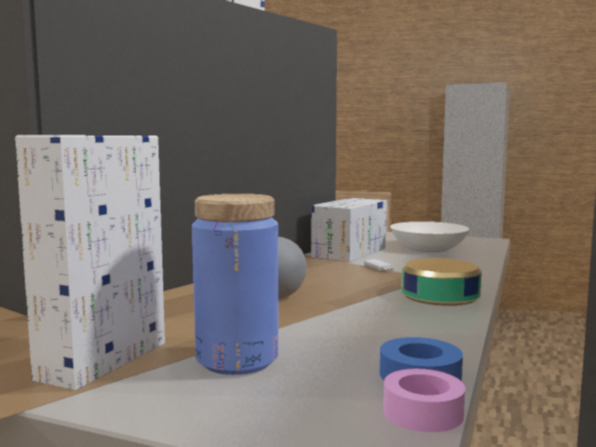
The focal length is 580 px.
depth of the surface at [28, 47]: 20 inches.
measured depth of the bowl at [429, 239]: 34 inches.
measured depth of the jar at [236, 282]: 16 inches.
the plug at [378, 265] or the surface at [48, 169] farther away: The plug at [378, 265].
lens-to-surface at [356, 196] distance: 95 inches.
